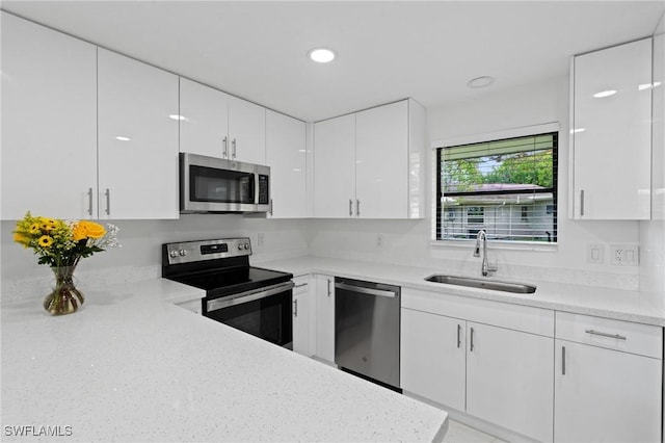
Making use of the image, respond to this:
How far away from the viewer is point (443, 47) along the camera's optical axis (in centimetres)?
169

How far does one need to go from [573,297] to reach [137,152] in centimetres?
259

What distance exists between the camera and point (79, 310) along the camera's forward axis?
1476 millimetres

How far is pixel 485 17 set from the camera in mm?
1438

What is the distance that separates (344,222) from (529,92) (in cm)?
188

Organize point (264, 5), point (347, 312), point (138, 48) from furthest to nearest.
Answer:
point (347, 312)
point (138, 48)
point (264, 5)

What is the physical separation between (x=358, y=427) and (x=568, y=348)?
152cm

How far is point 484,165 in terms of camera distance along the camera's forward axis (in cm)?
251

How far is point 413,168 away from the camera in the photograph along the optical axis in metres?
2.47

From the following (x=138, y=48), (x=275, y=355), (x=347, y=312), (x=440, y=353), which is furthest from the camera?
(x=347, y=312)

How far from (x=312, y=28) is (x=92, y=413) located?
166cm

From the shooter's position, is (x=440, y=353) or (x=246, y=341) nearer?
(x=246, y=341)

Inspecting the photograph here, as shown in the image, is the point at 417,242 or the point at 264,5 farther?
the point at 417,242

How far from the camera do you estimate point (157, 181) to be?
192cm

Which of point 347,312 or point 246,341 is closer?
point 246,341

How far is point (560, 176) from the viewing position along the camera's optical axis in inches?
84.5

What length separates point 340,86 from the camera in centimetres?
222

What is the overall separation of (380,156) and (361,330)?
4.53ft

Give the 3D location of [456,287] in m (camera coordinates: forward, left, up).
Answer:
(2.00, -0.79, -0.42)

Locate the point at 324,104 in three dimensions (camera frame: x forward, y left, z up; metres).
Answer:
(2.56, 0.06, 0.95)

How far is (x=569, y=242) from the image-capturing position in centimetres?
212

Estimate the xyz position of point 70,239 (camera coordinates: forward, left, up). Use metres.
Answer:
(1.39, 1.16, -0.08)

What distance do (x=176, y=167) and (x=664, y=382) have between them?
2772 mm
